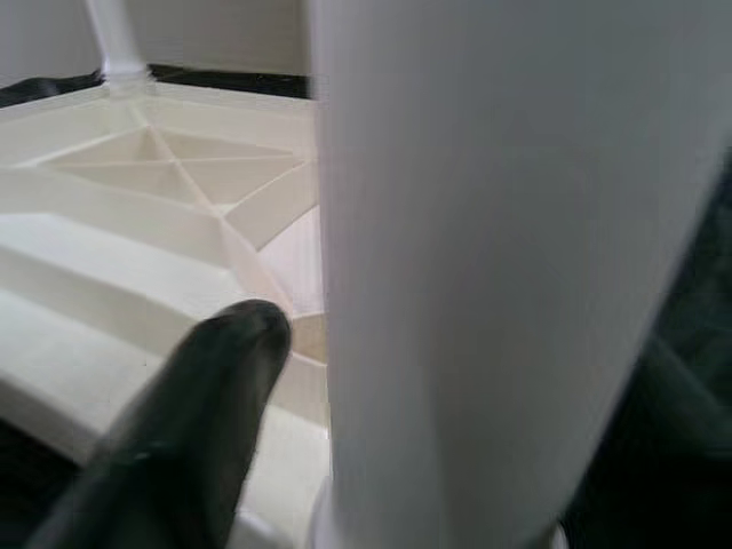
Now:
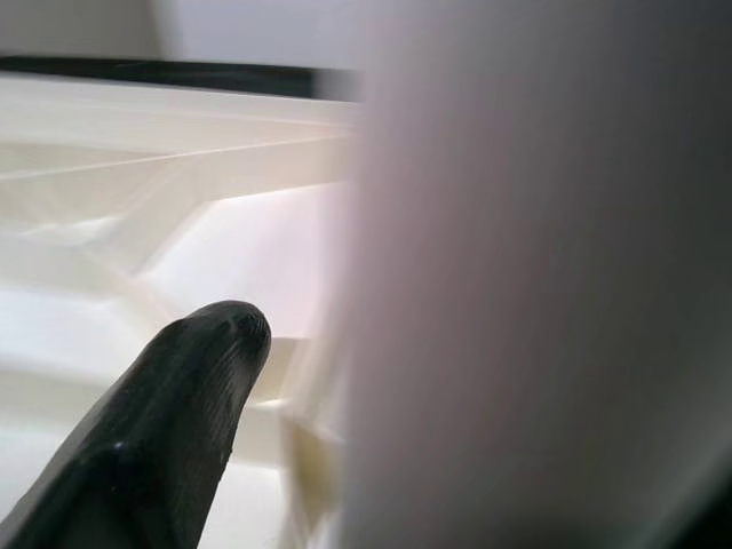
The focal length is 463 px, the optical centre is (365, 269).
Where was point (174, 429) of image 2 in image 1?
on the gripper
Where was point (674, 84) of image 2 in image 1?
out of view
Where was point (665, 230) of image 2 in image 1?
out of view
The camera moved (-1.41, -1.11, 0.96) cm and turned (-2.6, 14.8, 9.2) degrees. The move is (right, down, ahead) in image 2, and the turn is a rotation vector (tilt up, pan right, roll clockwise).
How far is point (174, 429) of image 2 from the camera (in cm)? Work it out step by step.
In image 1: it moves with the camera, so can't triangulate
Estimated depth: about 6.1 cm
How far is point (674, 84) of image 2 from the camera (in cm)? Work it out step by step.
In image 1: out of view, so can't triangulate
Estimated depth: about 8.0 cm
